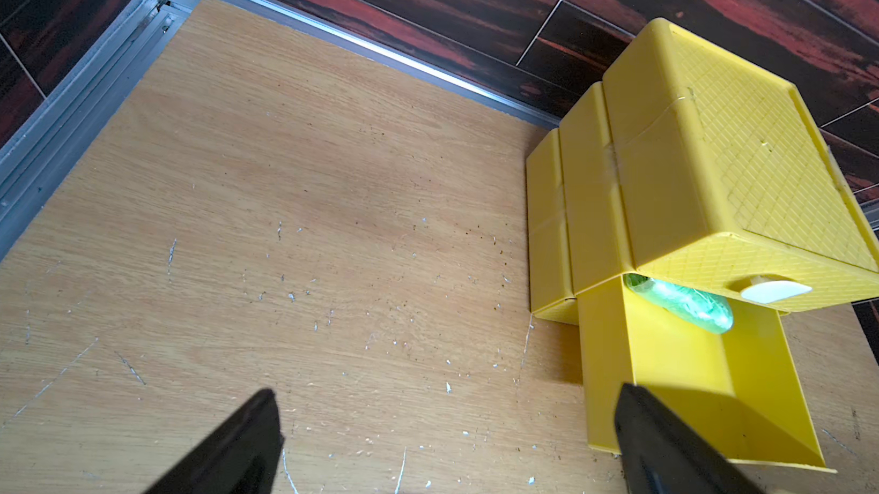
Operator: Is the green plastic roll at pixel (x=704, y=309) on the left or right of the gripper as seen in the photo?
Robot: Right, as far as I can tell.
Operator: how far forward must the claw go to be level with the green plastic roll at pixel (x=704, y=309)
Robot: That'd be 20.1 centimetres.
